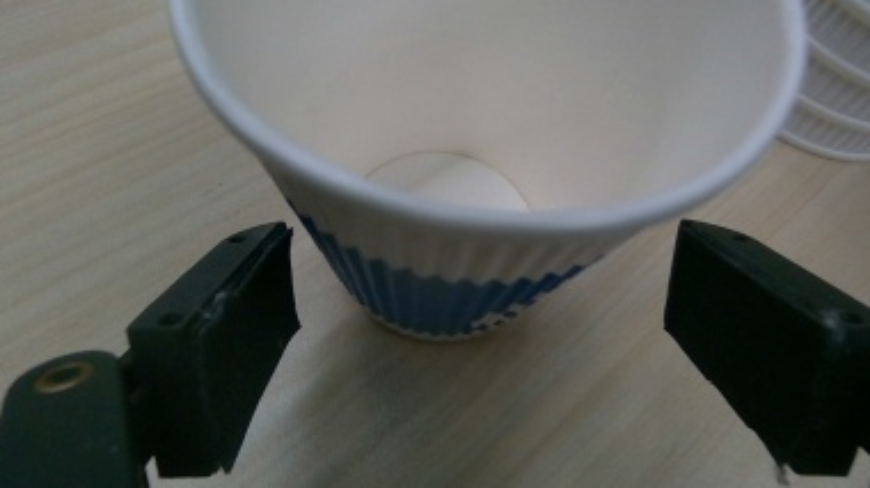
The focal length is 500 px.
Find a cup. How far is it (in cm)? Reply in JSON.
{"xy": [438, 131], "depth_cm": 14.8}
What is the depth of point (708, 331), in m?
0.076
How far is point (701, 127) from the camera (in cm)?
7.5
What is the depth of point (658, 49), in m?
0.091
